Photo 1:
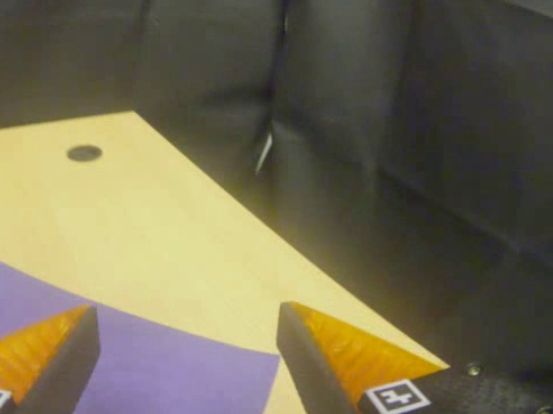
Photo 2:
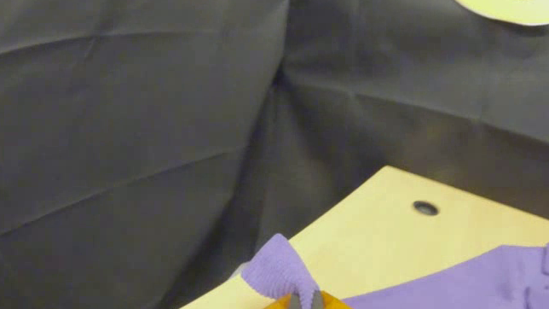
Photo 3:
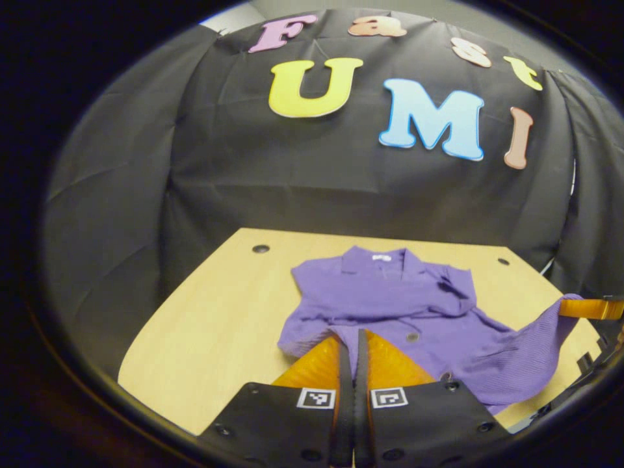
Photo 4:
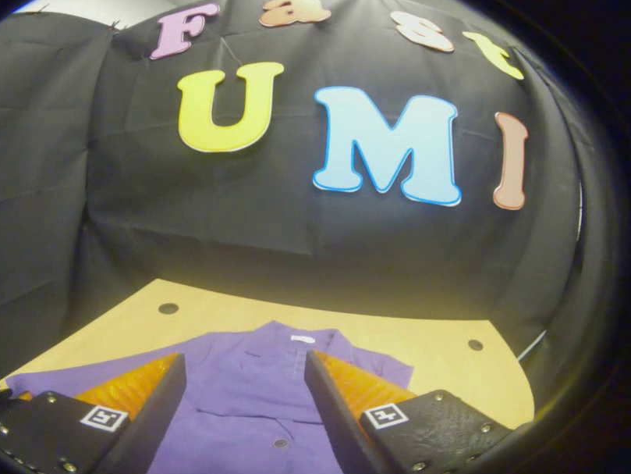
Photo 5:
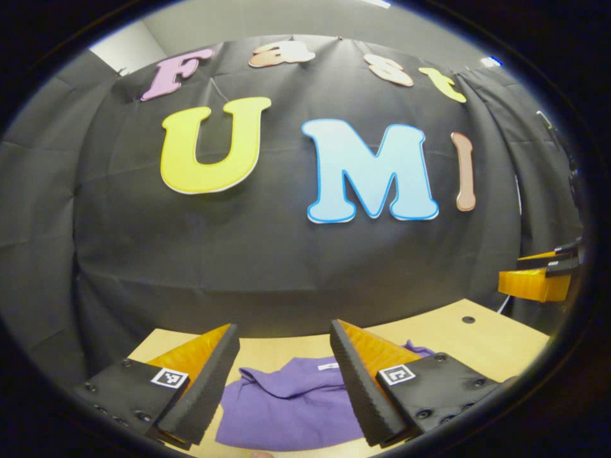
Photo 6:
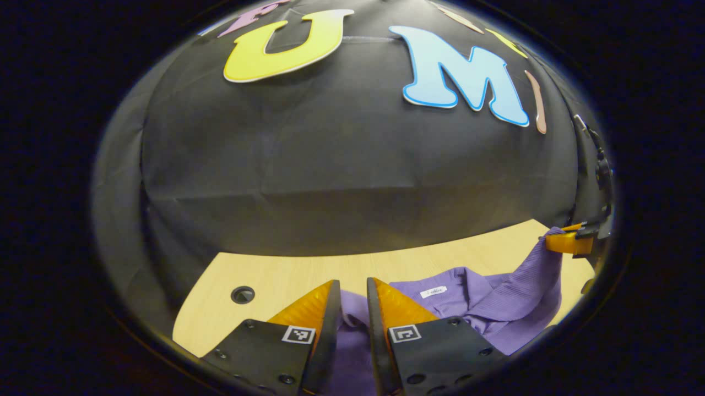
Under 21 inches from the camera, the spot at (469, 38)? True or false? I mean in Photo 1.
True.
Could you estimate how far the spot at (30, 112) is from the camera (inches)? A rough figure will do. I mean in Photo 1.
About 19 inches.
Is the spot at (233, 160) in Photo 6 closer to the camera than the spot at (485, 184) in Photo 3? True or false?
True.
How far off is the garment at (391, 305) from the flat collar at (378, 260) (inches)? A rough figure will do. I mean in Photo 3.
About 10 inches.
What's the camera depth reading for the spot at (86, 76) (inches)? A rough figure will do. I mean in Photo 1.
About 20 inches.
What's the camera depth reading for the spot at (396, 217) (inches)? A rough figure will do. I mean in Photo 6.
About 15 inches.
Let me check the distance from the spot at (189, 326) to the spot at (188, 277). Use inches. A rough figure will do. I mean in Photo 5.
About 8 inches.
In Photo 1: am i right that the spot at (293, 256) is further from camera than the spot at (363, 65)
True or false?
False.
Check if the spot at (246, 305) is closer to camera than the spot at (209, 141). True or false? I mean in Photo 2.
True.
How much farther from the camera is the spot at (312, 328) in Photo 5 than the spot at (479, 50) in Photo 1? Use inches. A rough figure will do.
7 inches.
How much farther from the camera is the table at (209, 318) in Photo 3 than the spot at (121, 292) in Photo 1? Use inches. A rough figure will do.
4 inches.
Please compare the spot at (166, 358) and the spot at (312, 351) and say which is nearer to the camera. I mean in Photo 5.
The spot at (166, 358).
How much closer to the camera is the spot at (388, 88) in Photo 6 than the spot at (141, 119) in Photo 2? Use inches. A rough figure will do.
14 inches.
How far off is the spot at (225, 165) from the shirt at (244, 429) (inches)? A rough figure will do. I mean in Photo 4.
About 24 inches.
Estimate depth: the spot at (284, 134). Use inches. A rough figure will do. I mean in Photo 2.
About 40 inches.
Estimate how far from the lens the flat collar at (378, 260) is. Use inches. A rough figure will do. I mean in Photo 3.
About 24 inches.
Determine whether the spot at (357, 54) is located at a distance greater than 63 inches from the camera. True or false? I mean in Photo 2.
False.
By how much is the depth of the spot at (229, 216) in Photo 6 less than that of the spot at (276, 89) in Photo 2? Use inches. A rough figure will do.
25 inches.
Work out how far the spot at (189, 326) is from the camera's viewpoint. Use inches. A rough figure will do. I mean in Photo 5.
About 20 inches.
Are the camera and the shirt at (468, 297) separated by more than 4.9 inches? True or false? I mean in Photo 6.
True.
